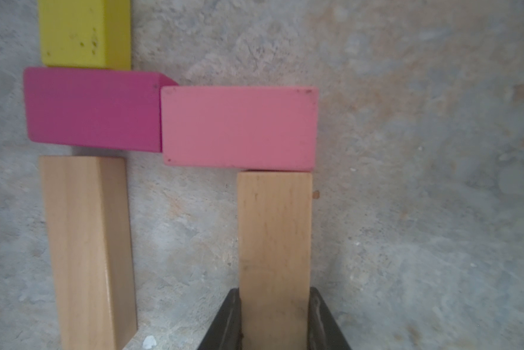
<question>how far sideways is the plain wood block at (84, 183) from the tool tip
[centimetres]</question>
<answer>Left: 8.5 centimeters.</answer>
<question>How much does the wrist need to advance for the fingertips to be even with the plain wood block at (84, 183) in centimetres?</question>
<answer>About 1.7 centimeters.</answer>
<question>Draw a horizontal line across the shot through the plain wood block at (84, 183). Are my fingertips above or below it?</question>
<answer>Below.</answer>
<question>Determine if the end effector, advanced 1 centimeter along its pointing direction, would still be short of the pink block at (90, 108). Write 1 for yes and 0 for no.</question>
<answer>1</answer>
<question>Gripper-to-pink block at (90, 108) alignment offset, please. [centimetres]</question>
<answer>Left: 7.7 centimeters, then up: 7.6 centimeters.</answer>
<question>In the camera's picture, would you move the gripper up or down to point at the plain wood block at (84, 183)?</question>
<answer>Up.</answer>
